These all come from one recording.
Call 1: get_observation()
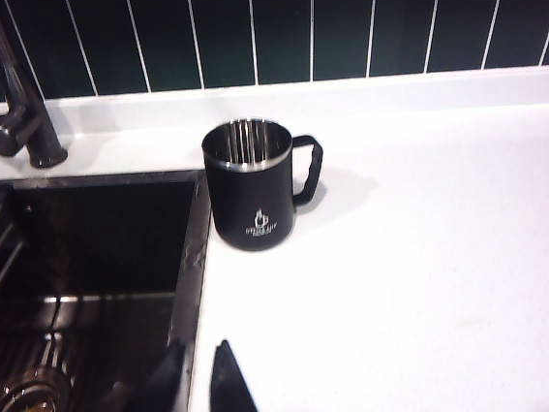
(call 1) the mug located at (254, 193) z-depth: 393 mm
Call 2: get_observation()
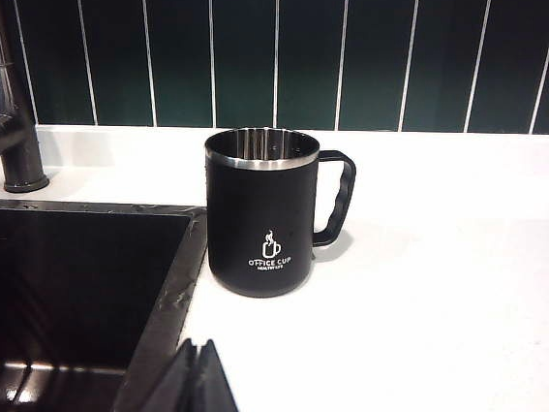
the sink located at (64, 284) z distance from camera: 488 mm
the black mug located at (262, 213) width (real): 114 mm
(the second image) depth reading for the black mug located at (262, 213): 299 mm
